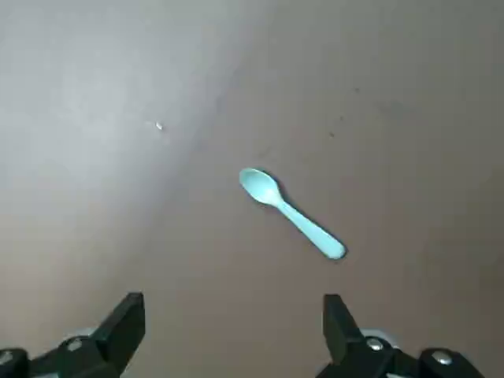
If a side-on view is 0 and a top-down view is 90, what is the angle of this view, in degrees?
75
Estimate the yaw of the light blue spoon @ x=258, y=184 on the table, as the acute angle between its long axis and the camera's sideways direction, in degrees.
42
